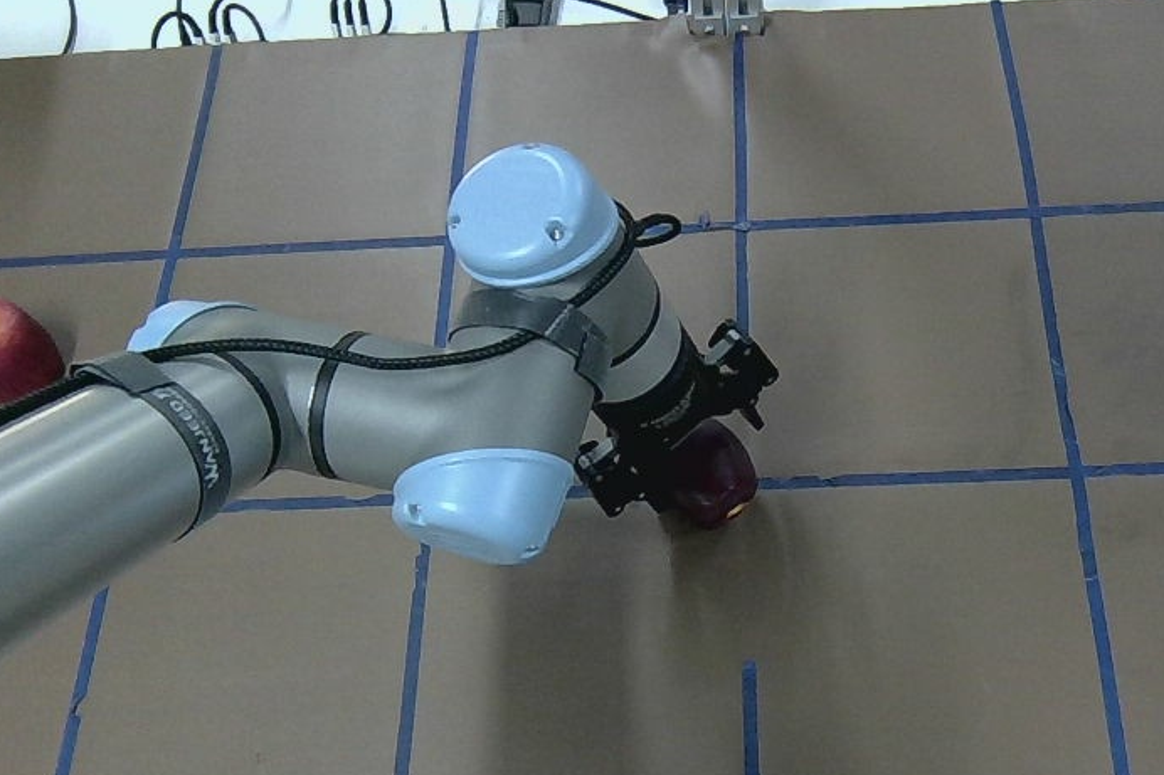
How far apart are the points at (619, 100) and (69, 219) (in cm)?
49.5
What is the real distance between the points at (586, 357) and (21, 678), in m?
0.571
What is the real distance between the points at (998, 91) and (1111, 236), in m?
0.175
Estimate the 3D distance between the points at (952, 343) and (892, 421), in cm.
8.4
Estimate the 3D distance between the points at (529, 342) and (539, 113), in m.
0.571
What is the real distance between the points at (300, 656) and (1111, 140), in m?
0.773
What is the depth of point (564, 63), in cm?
106.9
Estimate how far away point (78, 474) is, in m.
0.431
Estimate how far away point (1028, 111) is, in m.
1.016
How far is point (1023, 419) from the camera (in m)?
0.897
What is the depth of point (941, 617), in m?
0.833
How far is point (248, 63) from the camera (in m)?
1.091
